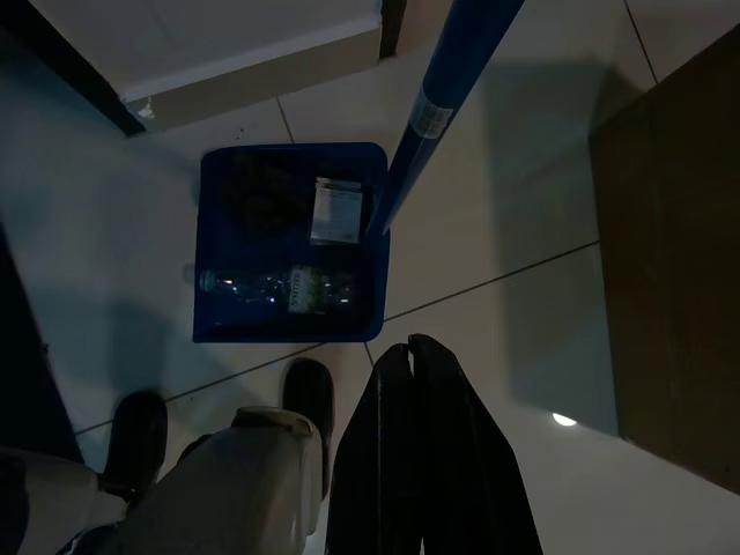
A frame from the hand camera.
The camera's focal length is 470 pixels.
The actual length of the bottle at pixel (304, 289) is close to 20.0 cm.
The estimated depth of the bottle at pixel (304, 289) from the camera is 60.4 cm.
